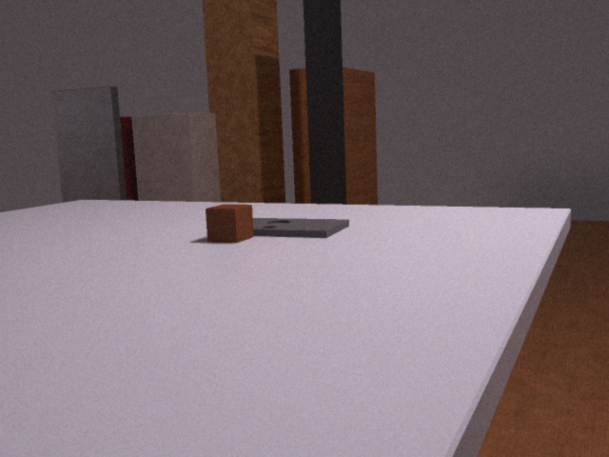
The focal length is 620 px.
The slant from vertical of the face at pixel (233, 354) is 90°.
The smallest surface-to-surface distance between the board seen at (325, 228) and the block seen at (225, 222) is 0.6 cm.
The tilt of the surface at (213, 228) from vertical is 0°.
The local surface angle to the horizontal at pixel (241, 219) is 90°.
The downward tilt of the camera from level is 9°.
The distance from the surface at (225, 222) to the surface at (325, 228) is 12.3 cm.
